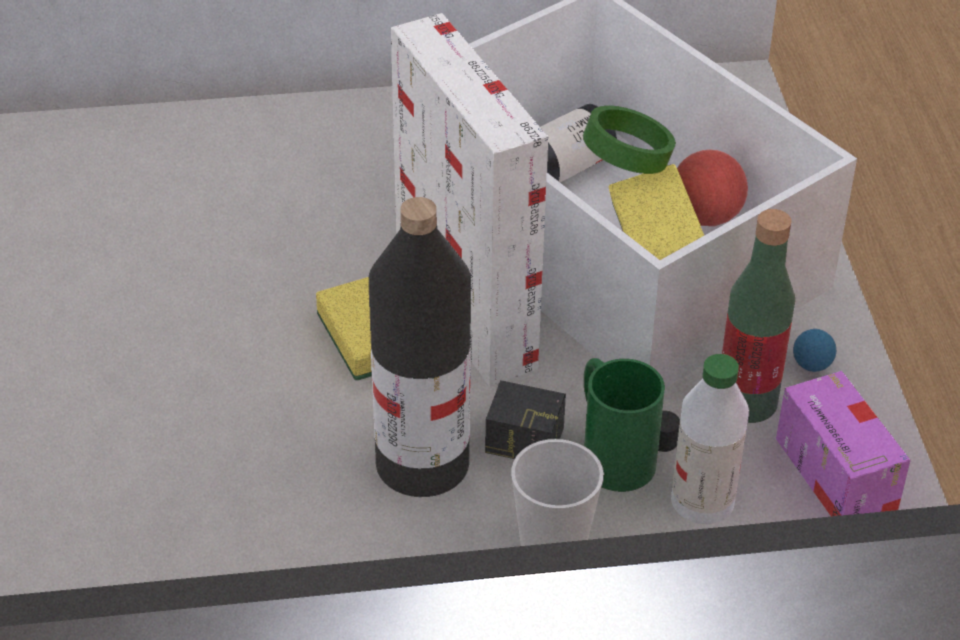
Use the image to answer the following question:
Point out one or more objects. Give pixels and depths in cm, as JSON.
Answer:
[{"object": "box", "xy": [474, 184], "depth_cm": 173.2}, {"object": "cup", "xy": [555, 484], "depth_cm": 170.0}]

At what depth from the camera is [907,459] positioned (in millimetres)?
1709

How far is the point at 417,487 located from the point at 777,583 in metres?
0.753

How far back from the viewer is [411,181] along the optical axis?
1.886 metres

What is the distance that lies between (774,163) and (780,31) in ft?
6.114

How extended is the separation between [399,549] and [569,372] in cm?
27.6

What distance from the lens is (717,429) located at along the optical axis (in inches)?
65.34

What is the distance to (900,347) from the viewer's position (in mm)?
3111

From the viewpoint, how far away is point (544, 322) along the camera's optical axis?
76.17 inches

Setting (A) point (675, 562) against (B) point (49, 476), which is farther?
(B) point (49, 476)

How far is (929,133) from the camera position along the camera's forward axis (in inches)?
138.51

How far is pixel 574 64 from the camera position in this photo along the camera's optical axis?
2.109m

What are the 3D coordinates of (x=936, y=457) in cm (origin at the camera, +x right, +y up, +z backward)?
(70.0, -21.1, -293.7)

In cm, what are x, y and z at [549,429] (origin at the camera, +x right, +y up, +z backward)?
(6.4, -10.1, -176.2)

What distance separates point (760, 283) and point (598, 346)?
217 millimetres

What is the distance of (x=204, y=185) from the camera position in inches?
82.10

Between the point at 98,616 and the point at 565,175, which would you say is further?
the point at 565,175

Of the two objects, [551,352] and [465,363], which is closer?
[465,363]
